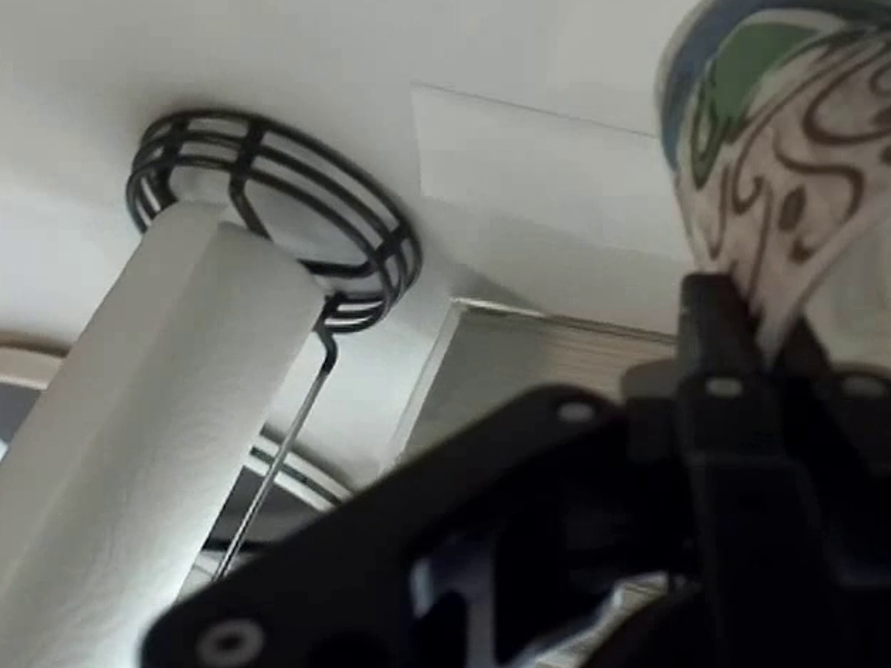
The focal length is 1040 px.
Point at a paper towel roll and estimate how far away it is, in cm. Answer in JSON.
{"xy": [7, 657], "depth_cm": 42.6}
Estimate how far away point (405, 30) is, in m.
0.437
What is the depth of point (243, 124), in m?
0.522
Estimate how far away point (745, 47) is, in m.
0.193
